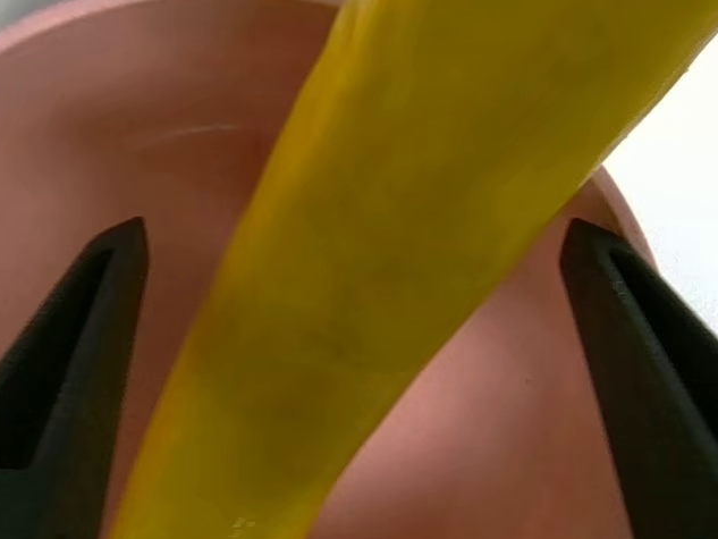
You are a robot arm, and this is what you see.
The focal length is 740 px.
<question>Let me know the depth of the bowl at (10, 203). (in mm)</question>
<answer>Its depth is about 147 millimeters.</answer>
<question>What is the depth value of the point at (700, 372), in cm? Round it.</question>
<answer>10 centimeters, roughly.</answer>
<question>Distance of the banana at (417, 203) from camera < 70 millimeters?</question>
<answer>no</answer>
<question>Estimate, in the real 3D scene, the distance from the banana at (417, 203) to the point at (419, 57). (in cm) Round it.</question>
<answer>I get 2 centimeters.</answer>
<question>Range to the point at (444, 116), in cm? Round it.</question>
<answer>About 9 centimeters.</answer>
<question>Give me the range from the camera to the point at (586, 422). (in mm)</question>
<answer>Depth: 160 millimeters.</answer>
